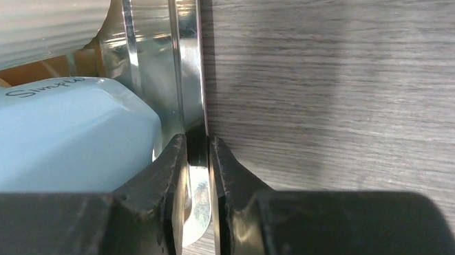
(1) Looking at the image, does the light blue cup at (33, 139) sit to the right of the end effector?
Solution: no
